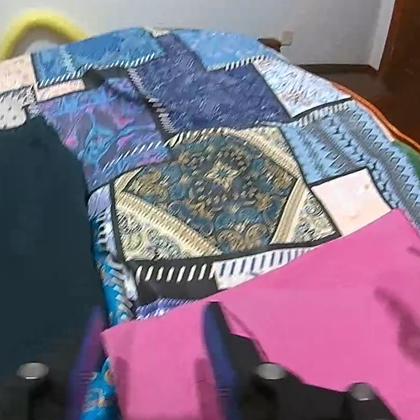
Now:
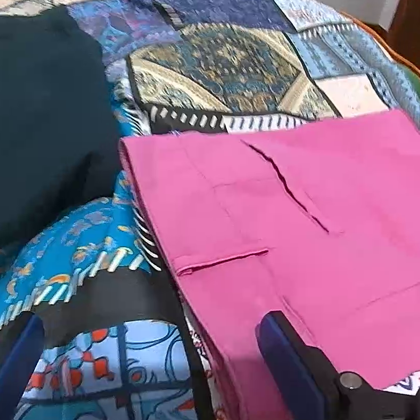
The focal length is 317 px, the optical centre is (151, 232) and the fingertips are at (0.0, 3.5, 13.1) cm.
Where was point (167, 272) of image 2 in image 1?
out of view
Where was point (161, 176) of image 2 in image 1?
[140, 378]
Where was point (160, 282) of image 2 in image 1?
out of view
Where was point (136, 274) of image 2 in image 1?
out of view
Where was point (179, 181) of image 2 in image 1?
[158, 381]
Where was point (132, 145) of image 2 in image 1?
[111, 340]
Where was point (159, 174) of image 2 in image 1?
[138, 374]
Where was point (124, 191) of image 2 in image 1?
[108, 387]
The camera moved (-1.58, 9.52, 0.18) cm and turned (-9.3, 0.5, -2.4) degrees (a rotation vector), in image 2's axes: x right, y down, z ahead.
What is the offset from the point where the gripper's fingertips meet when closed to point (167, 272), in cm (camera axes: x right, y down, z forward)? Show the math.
Match in image 1: out of view, so can't triangulate
Depth ~ 15.9 cm
Right of the camera = (x - centre x) * depth / focal length = (167 - 151) * 15.9 / 317 = 0.8 cm
Down from the camera = (y - centre y) * depth / focal length = (272 - 232) * 15.9 / 317 = 2.0 cm
From the fingertips = (right, down, depth) - fingertips = (0.8, 2.0, 15.9) - (0.0, 3.5, 13.1) = (0.8, -1.5, 2.8) cm
Would closing now pinch that exact spot? no
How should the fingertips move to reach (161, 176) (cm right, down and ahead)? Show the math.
Match in image 1: (140, 378)
Lens distortion: too large to triangulate
Depth ~ 18.2 cm
Right of the camera = (x - centre x) * depth / focal length = (161 - 151) * 18.2 / 317 = 0.6 cm
Down from the camera = (y - centre y) * depth / focal length = (176 - 232) * 18.2 / 317 = -3.2 cm
From the fingertips = (right, down, depth) - fingertips = (0.6, -3.2, 18.2) - (0.0, 3.5, 13.1) = (0.6, -6.7, 5.1) cm
Would closing now pinch that exact spot? no
